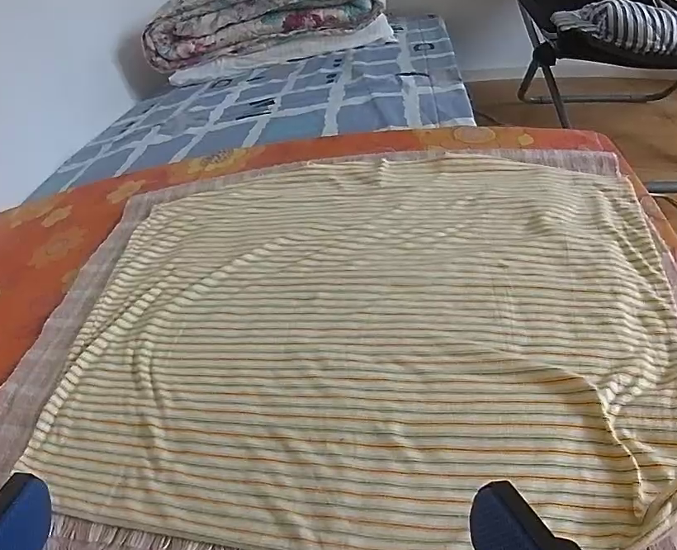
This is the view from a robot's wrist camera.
I want to know how far the surface at column 584, row 235 is from the camera. Answer in a sentence.
=> The distance between the lens and the surface at column 584, row 235 is 45.0 centimetres.
Compare the depth of the surface at column 404, row 95 and the surface at column 60, row 35. Which is farther? Answer in a sentence.
=> For the surface at column 404, row 95 versus the surface at column 60, row 35, the deeper object is the surface at column 60, row 35.
Tell me the distance between the camera and the surface at column 471, row 406. Answer in a sentence.
=> Seen from the camera, the surface at column 471, row 406 lies at a depth of 32.9 centimetres.
what is distance between the surface at column 404, row 95 and the surface at column 60, row 35
Answer in a sentence.
=> The straight-line distance between the surface at column 404, row 95 and the surface at column 60, row 35 is 98.5 centimetres.
Is the camera more than 100 centimetres away from the surface at column 501, row 147?
=> No.
What's the length of the vector from the surface at column 507, row 136 to the surface at column 501, row 147? Answer in a sentence.
=> The surface at column 507, row 136 and the surface at column 501, row 147 are 4.4 centimetres apart.
